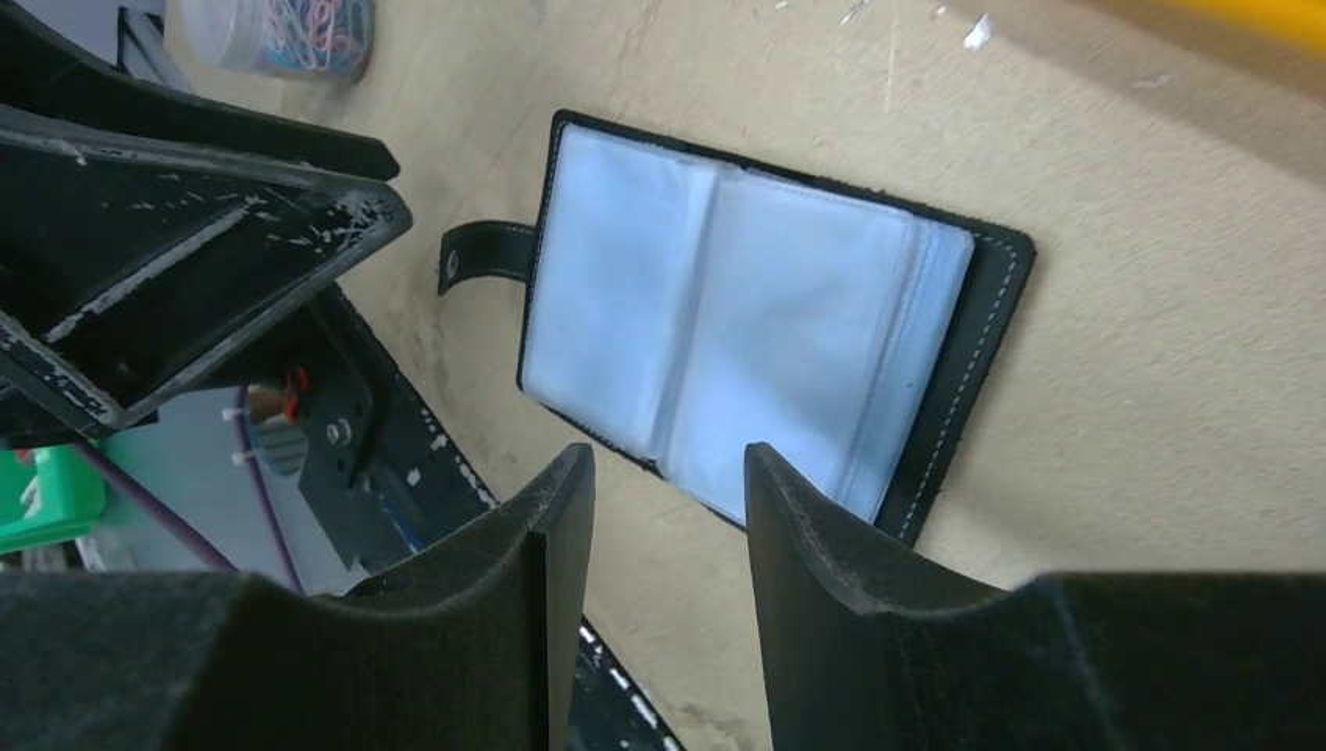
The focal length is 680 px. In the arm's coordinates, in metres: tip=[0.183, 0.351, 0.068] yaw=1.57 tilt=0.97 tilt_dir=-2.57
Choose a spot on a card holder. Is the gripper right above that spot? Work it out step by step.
Card holder: pixel (757, 298)
Spot straight below the gripper: (776, 424)
Error right in the image ≈ -0.006 m
Error up in the image ≈ 0.034 m
Image right, in the arm's axes = (cos(yaw), sin(yaw)) = (cos(1.57), sin(1.57)) = (0.001, 1.000)
Image up, in the arm's axes = (-sin(yaw), cos(yaw)) = (-1.000, 0.001)
Move = error right * image right + error up * image up = -0.006 * (0.001, 1.000) + 0.034 * (-1.000, 0.001) = (-0.034, -0.006) m
Goal = tip + move = (0.183, 0.351) + (-0.034, -0.006) = (0.149, 0.345) m
Length of the move = sqrt((-0.034)^2 + (-0.006)^2) = 0.035 m
Lined up (within 0.02 m)? 0.035 >= 0.02, so no
